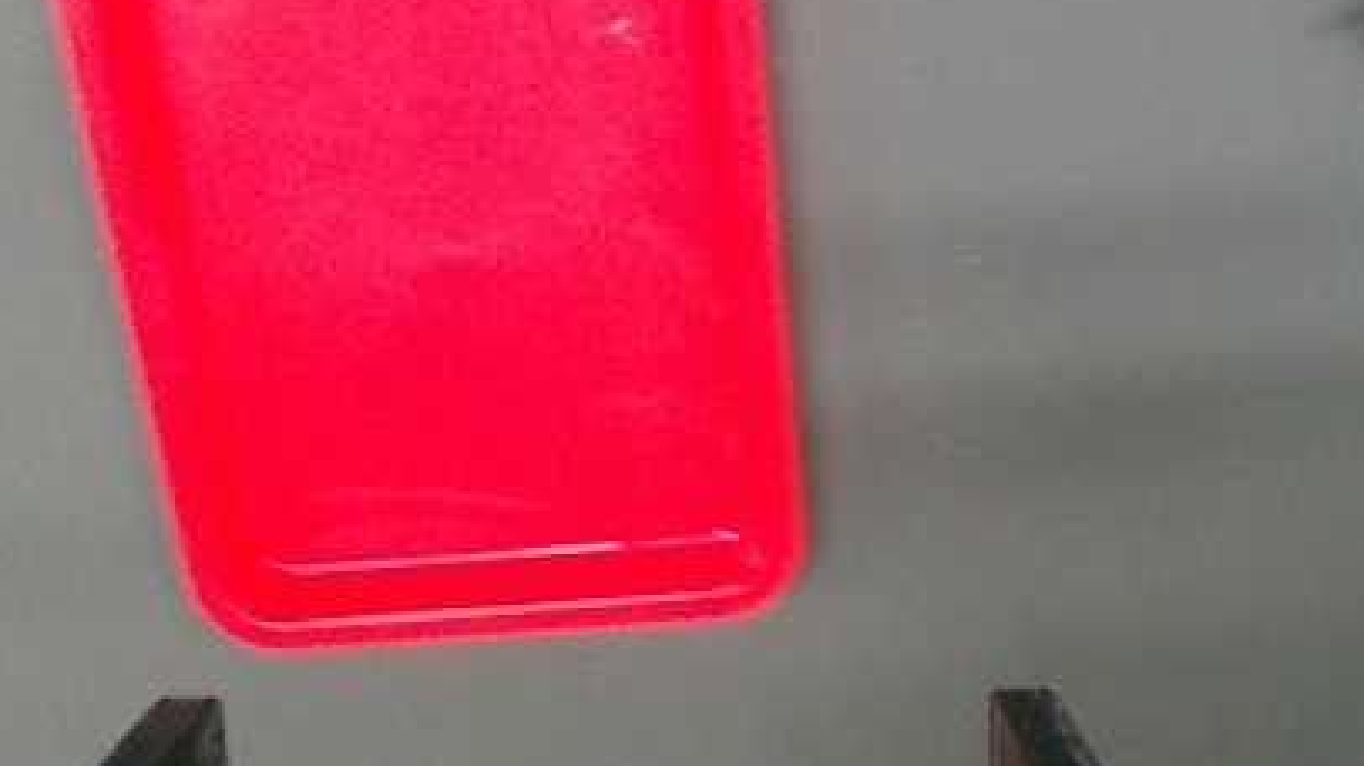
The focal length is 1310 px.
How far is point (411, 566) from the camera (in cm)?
58.7
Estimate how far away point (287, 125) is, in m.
0.533
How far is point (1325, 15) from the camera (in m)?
0.513
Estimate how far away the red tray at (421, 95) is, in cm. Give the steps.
Physical size: about 26.8 cm
Opposite edges: (114, 263), (773, 200)
Apparent size = sqrt((773 - 114)^2 + (263 - 200)^2) = 662 px
Depth = focal length * physical size / apparent size = 1310 * 26.8 / 662 = 53.0 cm
